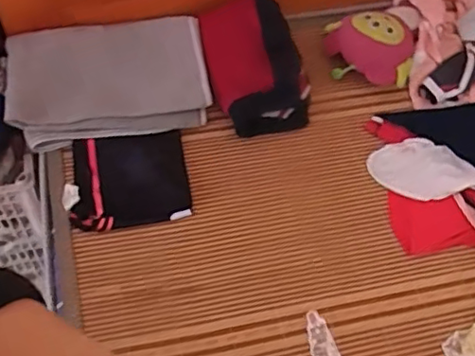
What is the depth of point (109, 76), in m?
1.04
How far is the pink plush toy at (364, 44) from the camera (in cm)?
109.7
